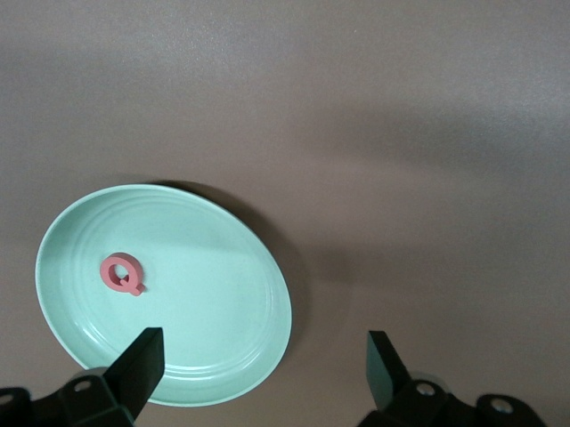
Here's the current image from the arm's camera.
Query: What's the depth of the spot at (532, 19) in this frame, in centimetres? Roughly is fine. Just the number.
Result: 20
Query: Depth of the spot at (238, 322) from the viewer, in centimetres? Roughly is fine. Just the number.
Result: 29
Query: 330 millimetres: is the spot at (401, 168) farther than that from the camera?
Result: No.
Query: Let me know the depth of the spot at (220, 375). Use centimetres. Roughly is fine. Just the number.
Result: 30
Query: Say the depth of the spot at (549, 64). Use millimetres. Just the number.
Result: 208
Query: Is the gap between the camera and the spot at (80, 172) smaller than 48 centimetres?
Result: Yes.
